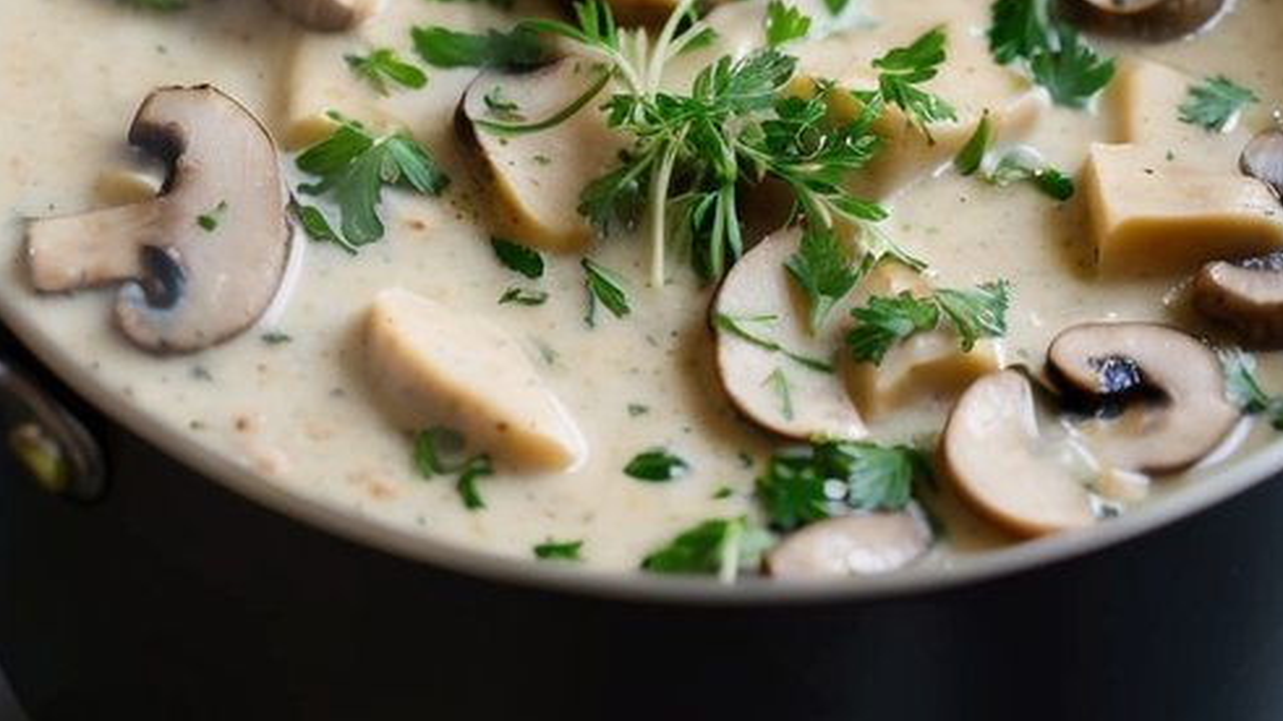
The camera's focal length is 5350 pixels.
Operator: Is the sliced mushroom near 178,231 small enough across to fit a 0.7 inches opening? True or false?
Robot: False.
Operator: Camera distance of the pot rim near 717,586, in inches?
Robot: 25.7 inches.
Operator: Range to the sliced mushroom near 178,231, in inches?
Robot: 31.2 inches.
